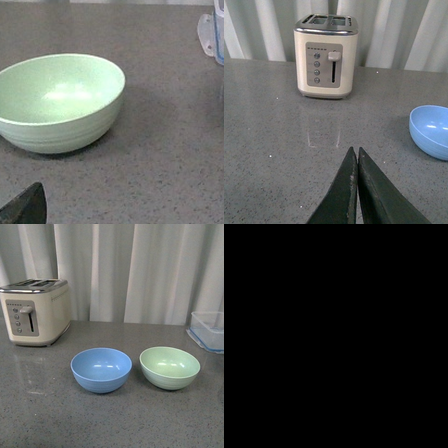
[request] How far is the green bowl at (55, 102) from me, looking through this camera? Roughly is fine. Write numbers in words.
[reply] forty-eight centimetres
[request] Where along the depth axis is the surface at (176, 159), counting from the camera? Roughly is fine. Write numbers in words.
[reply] forty centimetres
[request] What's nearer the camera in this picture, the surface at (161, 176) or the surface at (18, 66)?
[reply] the surface at (161, 176)
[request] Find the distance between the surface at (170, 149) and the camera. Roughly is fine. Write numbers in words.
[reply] forty-one centimetres
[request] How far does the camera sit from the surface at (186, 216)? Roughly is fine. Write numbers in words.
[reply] thirty-four centimetres
